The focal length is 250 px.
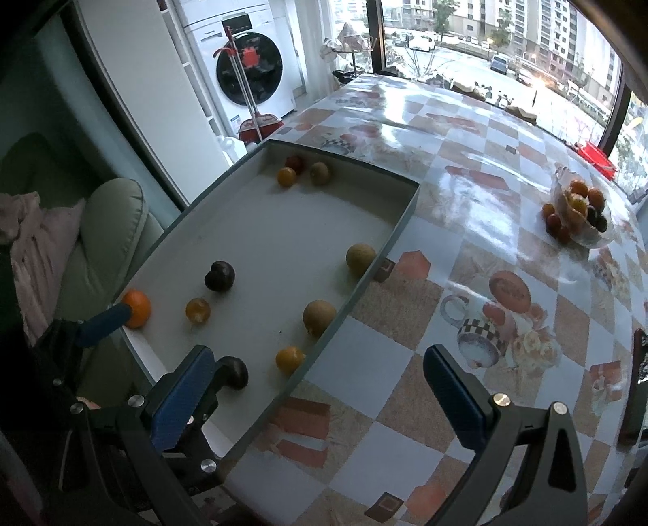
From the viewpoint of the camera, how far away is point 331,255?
0.23m

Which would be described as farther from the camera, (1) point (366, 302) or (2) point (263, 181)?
(2) point (263, 181)

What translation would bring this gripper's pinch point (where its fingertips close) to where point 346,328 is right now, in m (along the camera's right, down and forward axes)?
(0.022, 0.006, 0.070)

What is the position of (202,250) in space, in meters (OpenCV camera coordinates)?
(-0.129, -0.029, 0.259)

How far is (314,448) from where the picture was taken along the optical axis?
0.15 m

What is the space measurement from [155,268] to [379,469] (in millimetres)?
299

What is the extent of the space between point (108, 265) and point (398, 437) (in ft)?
2.31

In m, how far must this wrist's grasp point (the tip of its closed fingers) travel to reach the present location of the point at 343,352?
0.07

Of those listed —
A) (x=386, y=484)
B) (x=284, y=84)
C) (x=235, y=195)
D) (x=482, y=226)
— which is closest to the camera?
(x=386, y=484)

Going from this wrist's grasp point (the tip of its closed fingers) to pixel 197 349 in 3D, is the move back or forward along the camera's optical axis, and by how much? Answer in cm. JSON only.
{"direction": "back", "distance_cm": 3.1}

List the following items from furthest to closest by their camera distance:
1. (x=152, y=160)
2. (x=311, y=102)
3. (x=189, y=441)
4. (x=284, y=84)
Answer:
(x=311, y=102), (x=284, y=84), (x=152, y=160), (x=189, y=441)

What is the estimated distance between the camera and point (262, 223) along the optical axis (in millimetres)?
264

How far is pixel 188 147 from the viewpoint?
782 millimetres

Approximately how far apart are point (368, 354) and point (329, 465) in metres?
0.09

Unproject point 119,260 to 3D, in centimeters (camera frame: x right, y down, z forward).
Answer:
(-51.2, -3.9, 49.1)

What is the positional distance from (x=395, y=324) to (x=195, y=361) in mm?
155

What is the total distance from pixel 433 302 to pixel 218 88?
141.5 cm

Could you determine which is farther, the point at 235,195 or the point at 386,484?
the point at 235,195

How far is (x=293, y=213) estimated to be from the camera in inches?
10.39

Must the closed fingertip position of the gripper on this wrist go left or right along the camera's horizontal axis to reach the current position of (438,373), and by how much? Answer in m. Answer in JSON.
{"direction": "right", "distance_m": 0.050}

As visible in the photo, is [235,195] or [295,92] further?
[295,92]

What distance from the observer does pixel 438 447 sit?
140 millimetres

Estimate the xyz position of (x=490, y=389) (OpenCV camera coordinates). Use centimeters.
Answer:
(14.2, 9.4, 15.2)

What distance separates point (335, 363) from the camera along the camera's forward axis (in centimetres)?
18.6

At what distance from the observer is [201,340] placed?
0.21m

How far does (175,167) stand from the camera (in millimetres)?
784

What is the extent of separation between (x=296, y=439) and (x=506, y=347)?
0.19 metres
